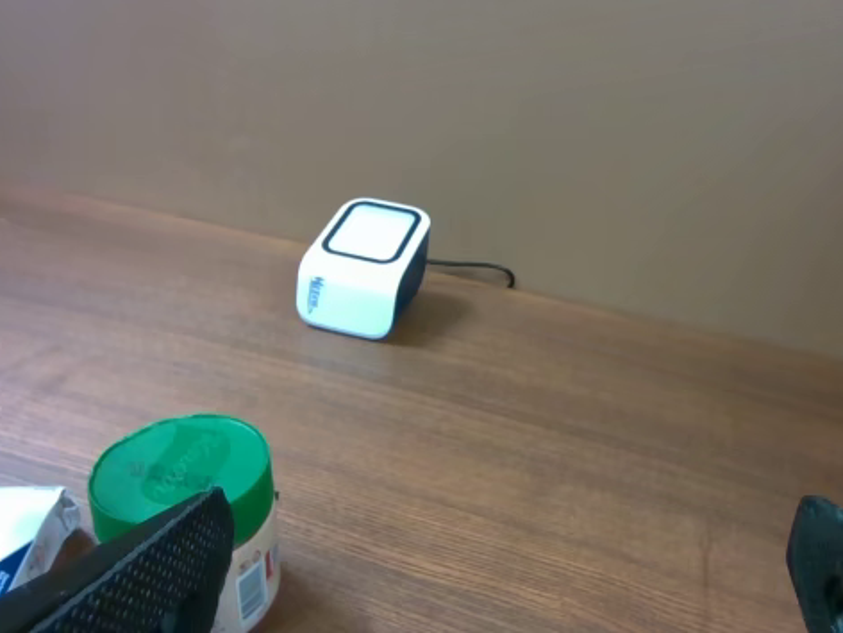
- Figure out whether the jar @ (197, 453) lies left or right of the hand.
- Left.
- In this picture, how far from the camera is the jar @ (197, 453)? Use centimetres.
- 23.7 cm.
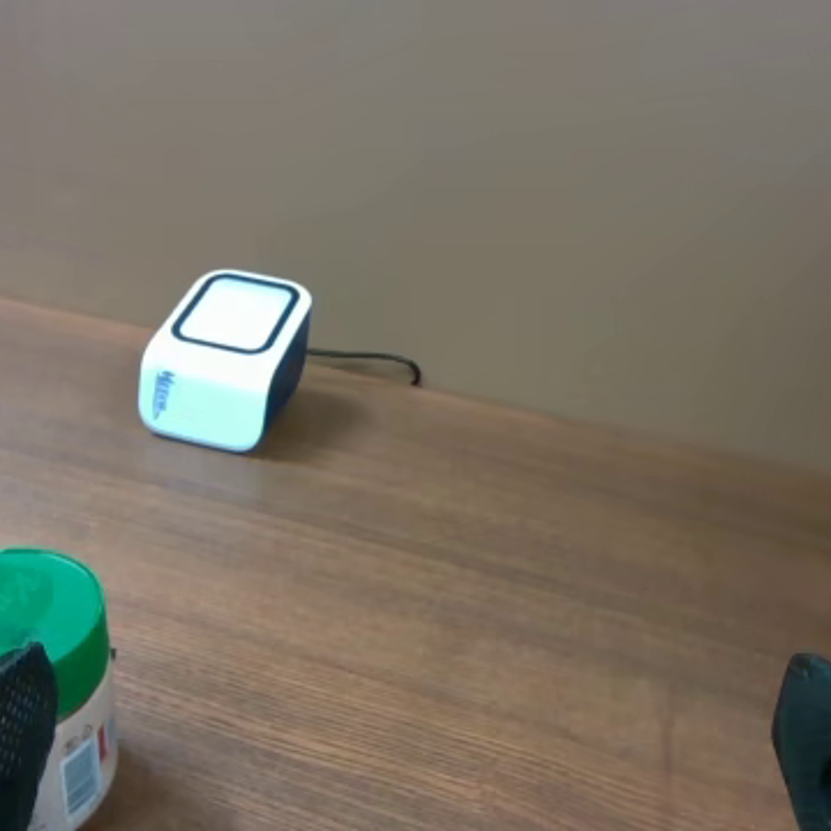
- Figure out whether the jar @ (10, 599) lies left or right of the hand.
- Left.
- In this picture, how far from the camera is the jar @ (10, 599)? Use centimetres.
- 23.7 cm.
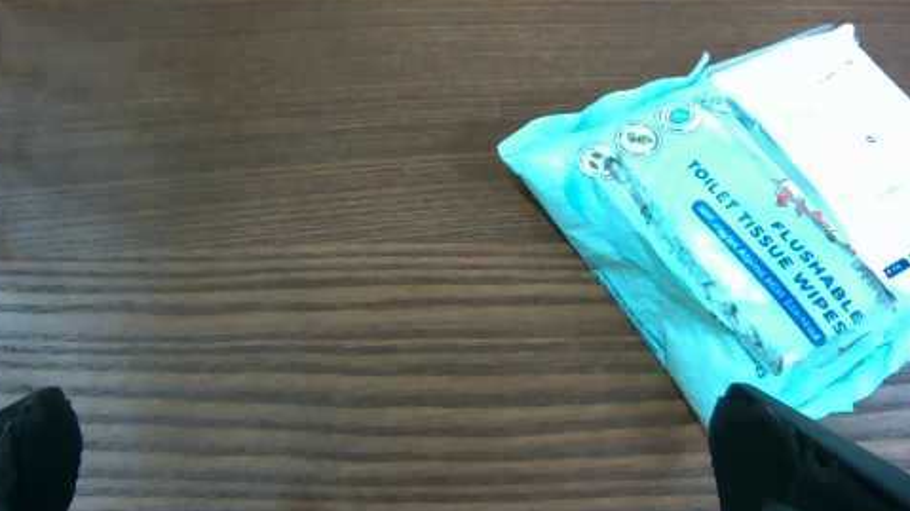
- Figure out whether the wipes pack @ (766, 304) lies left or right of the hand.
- Right.
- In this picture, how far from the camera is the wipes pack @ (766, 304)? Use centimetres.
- 17.4 cm.
